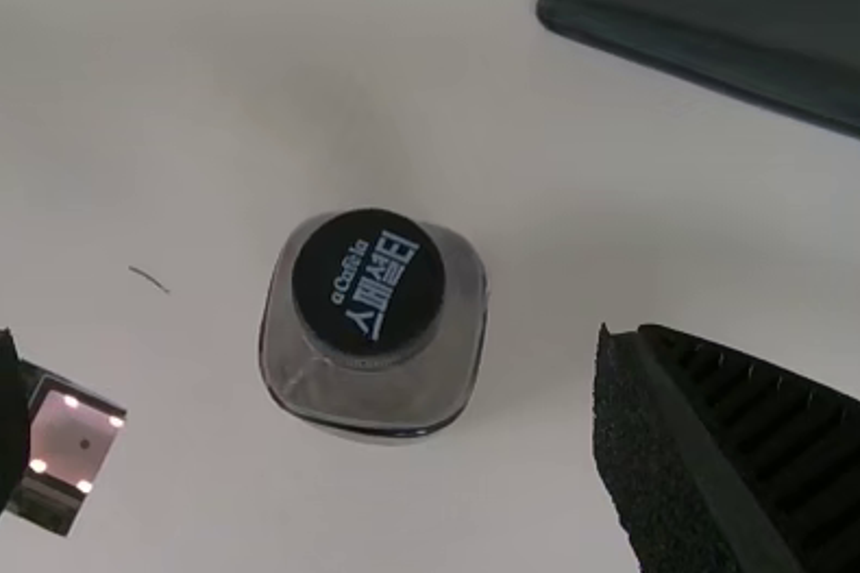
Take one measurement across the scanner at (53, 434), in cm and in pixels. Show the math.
True size ≈ 5.9 cm
Edge pixels: (15, 512), (77, 387)
Apparent size = √((77 - 15)² + (512 - 387)²) = 140 px
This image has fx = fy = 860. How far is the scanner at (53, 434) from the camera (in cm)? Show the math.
Depth = focal length · true size / apparent size = 860 · 5.9 / 140 = 36.2 cm
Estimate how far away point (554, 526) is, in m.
0.353
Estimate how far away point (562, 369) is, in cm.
36.9
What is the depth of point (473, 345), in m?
0.252
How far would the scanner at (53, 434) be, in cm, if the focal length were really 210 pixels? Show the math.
Depth = focal length · true size / apparent size = 210 · 5.9 / 140 = 8.8 cm
